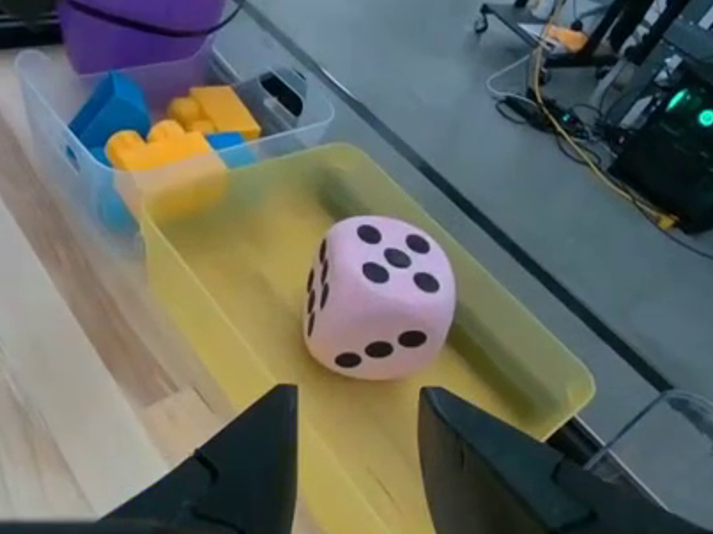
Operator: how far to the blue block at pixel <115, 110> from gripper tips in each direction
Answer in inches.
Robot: left: 5.9 inches; up: 1.8 inches; forward: 13.8 inches
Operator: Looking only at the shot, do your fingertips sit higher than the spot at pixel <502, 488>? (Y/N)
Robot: Y
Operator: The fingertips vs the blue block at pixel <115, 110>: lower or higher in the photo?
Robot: lower
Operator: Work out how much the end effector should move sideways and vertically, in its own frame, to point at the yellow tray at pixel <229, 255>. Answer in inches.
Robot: left: 2.7 inches; down: 2.2 inches
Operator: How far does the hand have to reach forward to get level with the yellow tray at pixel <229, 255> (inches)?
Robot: 12.5 inches
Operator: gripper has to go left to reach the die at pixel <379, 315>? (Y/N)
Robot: N
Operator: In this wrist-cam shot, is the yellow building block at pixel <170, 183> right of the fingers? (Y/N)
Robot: N
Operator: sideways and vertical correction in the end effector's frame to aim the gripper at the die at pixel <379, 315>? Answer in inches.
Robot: right: 1.3 inches; down: 2.6 inches
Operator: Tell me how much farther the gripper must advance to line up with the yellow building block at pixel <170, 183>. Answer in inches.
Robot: 10.6 inches
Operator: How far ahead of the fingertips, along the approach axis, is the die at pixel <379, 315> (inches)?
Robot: 8.6 inches
